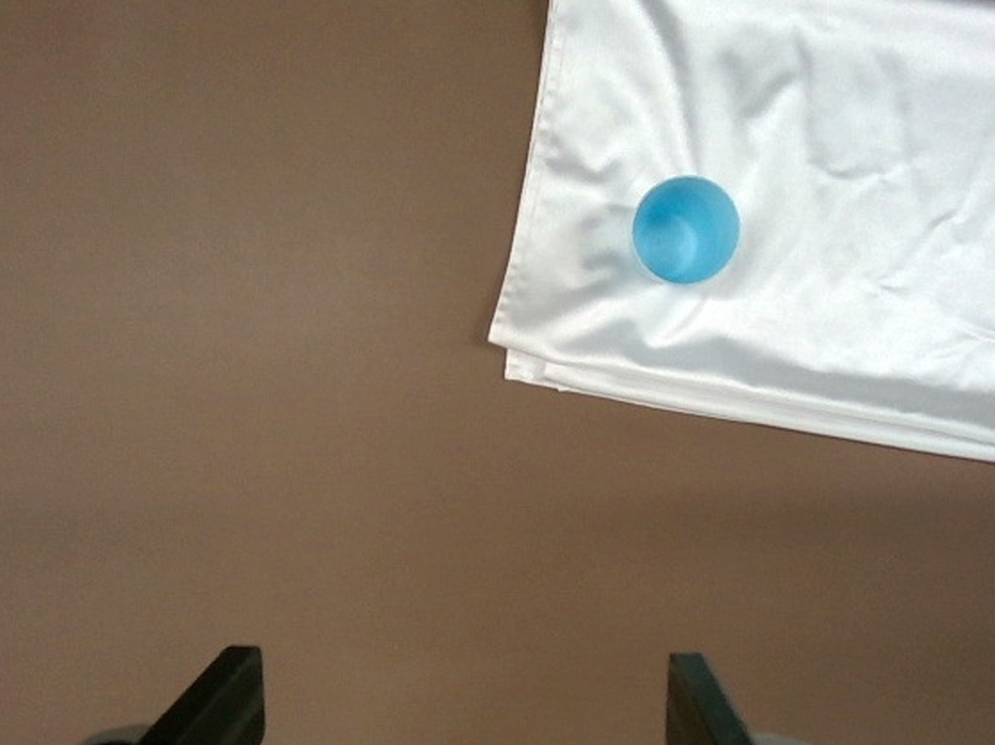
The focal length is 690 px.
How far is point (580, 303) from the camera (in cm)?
56.4
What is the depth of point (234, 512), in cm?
60.1
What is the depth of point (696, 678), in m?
0.136
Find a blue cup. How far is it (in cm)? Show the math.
Pixel: (685, 229)
Edges: (633, 229), (739, 229)
Span in pixels = 739 − 633 = 106 px
Real span ≈ 7.3 cm
Distance from the camera = focal length × real span / span in pixels = 690 × 7.3 / 106 = 47.5 cm
